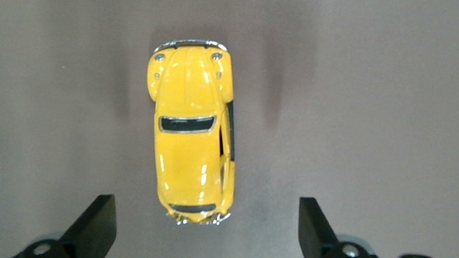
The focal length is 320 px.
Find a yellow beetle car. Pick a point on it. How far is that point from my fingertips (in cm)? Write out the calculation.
Where the fingertips would meet: pixel (210, 204), depth ~ 16.4 cm
Yellow beetle car: pixel (190, 77), depth ~ 16.5 cm
Forward = object depth - fingertip depth = 16.5 - 16.4 = 0.1 cm
Right of the fingertips ~ -1.1 cm
Down from the fingertips ~ -6.5 cm
Total distance = sqrt(forward**2 + right**2 + down**2) = sqrt(0.1**2 + (-1.1)**2 + (-6.5)**2) = 6.6 cm
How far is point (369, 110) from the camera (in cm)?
19.0
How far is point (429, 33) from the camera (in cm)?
18.0
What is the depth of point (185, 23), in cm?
18.2
